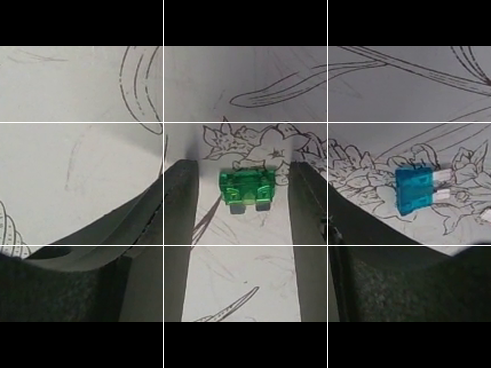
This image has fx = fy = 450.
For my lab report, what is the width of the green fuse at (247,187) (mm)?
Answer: 18 millimeters
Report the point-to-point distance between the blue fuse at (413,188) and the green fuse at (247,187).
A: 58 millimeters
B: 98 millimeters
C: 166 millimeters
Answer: A
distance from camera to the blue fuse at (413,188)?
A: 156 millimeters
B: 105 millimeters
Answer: A
